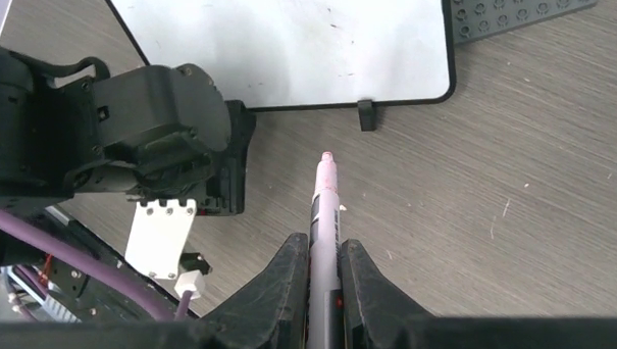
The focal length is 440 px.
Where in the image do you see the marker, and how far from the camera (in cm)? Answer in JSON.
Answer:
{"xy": [321, 233], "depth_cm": 13.8}

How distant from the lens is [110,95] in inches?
9.72

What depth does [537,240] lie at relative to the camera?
0.361 m

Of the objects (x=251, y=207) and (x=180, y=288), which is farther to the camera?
(x=251, y=207)

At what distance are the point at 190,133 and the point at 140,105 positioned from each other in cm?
2.9

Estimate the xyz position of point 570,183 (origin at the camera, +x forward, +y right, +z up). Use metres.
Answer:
(0.353, 0.218, -0.007)

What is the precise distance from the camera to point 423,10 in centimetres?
32.3

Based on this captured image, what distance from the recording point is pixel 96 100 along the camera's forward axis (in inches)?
9.84

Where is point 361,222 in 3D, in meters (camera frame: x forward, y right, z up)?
(0.428, 0.052, -0.047)

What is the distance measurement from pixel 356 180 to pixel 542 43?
0.665 feet

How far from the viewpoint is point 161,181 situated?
32.5 cm

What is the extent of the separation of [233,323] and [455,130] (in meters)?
0.357

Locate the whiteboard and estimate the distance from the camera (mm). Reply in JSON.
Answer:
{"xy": [285, 12], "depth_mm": 360}

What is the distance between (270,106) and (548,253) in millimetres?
287

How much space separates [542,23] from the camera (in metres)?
0.369

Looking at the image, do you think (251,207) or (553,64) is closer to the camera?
(553,64)

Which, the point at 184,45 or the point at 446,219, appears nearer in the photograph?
the point at 446,219

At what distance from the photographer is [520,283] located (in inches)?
14.38

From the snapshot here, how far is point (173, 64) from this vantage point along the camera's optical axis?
44.3cm
